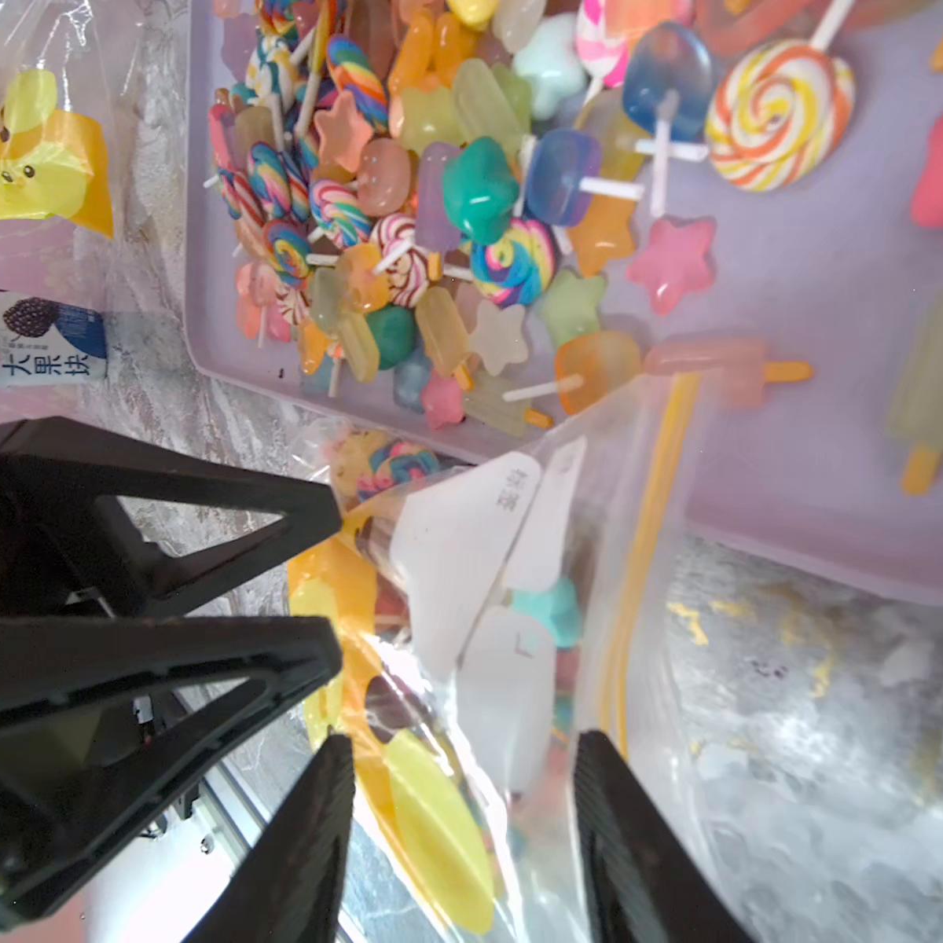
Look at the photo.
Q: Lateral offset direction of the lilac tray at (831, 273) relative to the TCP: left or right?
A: right
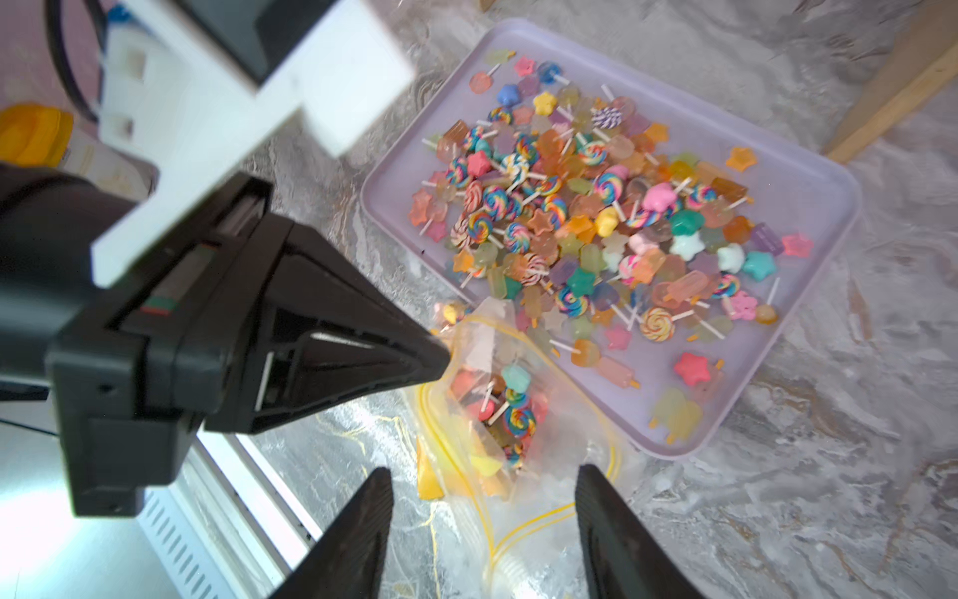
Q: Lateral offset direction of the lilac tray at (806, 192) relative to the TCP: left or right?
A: right
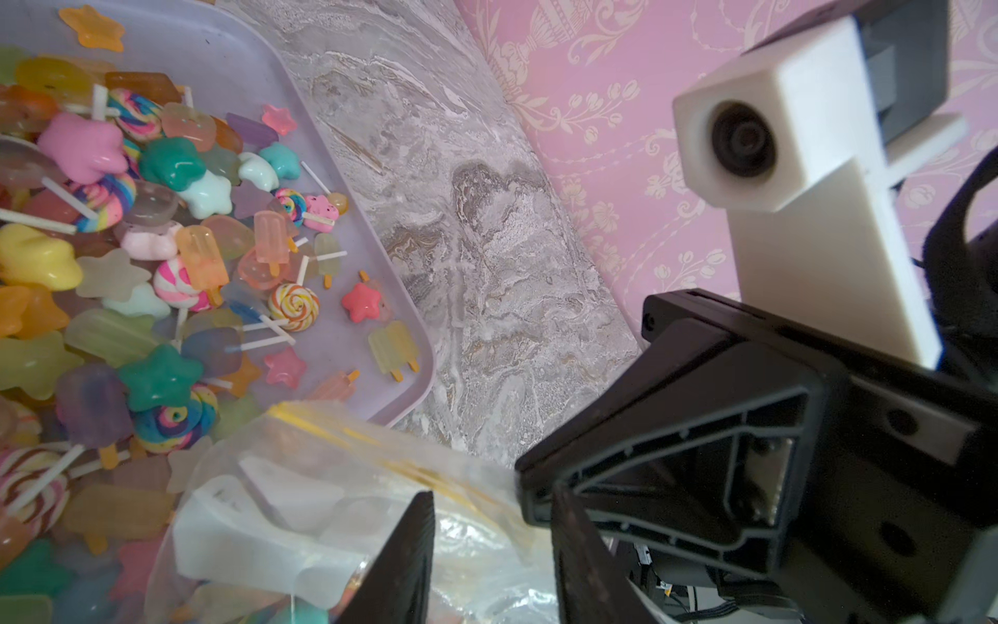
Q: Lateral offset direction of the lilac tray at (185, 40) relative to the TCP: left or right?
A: left
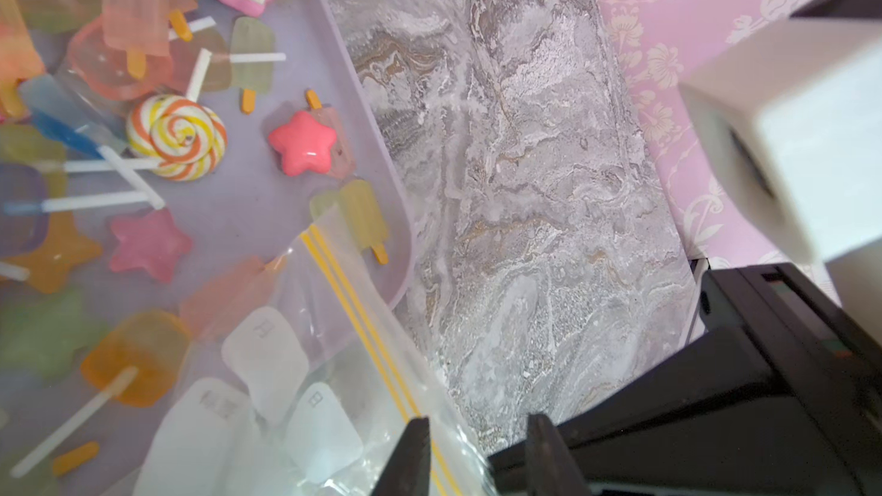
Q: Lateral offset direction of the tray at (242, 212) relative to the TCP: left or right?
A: left
